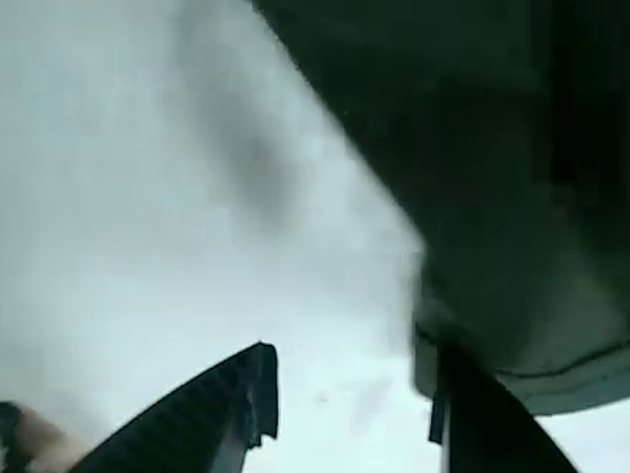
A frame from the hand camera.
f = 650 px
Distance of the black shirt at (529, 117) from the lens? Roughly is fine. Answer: 0.11 meters, roughly.
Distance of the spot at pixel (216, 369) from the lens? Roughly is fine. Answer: 0.13 meters, roughly.
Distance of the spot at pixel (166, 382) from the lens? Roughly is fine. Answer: 0.17 meters, roughly.
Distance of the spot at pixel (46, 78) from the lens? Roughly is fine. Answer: 0.13 meters, roughly.
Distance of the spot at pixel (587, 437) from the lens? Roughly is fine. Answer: 0.15 meters, roughly.
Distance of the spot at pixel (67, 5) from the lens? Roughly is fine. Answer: 0.12 meters, roughly.
